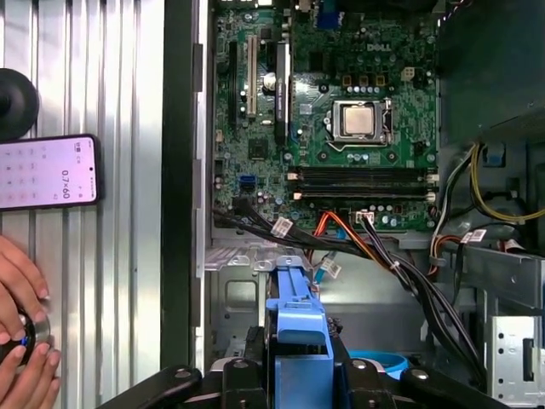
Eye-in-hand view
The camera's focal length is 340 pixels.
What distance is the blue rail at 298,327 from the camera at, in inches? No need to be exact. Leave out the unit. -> 5
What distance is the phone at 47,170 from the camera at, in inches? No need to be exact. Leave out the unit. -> 15
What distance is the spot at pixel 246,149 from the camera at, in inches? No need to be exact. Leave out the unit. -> 15
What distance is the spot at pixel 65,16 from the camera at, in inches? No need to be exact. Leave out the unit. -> 15
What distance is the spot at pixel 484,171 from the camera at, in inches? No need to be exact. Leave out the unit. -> 15
